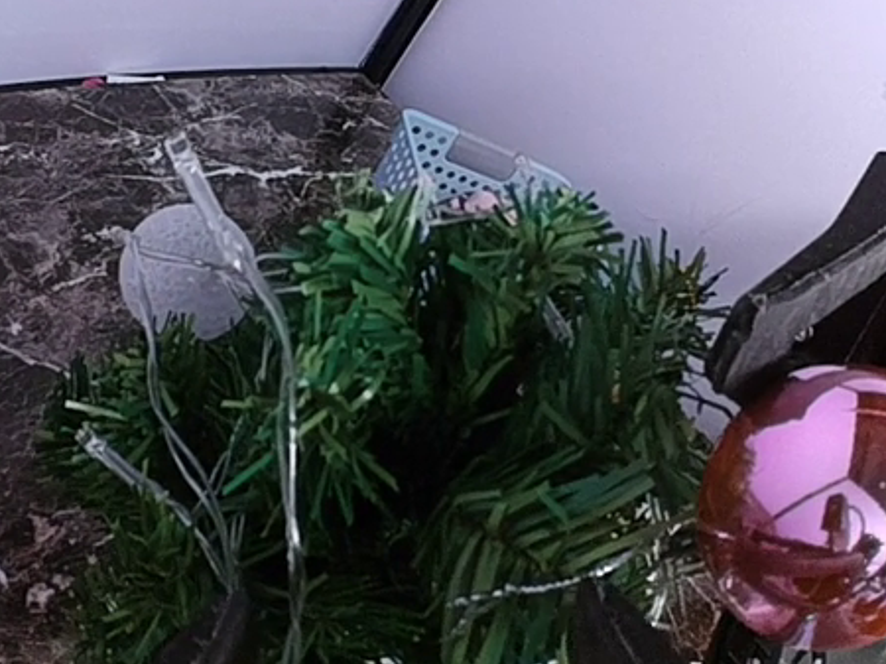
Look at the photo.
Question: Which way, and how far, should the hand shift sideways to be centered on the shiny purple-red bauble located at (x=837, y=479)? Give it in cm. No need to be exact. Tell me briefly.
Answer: Probably 6 cm right.

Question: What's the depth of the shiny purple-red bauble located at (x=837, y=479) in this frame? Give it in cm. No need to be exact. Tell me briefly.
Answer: Depth: 8 cm.

